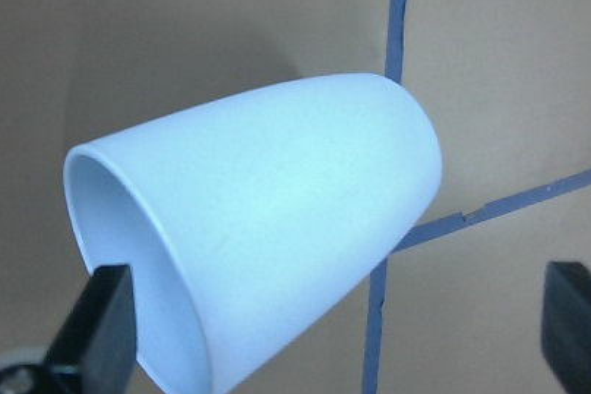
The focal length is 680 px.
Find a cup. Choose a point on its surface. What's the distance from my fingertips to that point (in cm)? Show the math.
Where the fingertips would meet: pixel (337, 278), depth ≈ 15.9 cm
Cup: pixel (249, 205), depth ≈ 17.2 cm
Ahead = object depth − fingertip depth = 17.2 − 15.9 = 1.3 cm
Right of the fingertips ≈ -2.1 cm
Down from the fingertips ≈ -1.5 cm
Total distance = √(ahead² + right² + down²) = √(1.3² + (-2.1)² + (-1.5)²) = 2.9 cm
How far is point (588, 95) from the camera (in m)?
0.376
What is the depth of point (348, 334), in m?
0.316
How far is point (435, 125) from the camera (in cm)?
31.1
